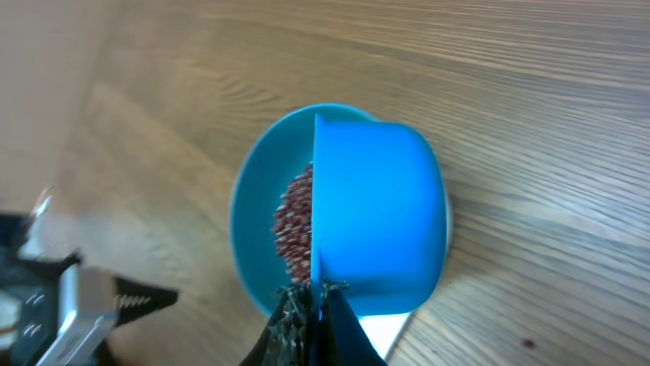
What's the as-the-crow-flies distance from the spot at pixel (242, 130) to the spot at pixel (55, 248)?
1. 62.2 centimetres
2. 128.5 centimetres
1.
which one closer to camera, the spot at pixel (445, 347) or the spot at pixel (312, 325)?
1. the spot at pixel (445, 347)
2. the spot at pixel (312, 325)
2.
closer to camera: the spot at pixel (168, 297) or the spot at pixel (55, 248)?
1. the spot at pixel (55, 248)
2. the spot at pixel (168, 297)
2.
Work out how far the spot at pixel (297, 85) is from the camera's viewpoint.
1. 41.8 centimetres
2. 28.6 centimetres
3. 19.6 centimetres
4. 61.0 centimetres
1.
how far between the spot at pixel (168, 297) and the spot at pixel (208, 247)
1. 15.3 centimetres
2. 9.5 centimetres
1.
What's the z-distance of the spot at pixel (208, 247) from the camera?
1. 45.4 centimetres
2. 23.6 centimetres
1.
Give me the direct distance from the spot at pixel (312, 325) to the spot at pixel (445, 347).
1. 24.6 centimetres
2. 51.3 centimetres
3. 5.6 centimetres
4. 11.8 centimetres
1.
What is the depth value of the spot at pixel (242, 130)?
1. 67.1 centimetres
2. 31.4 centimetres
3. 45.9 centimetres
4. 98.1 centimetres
3.
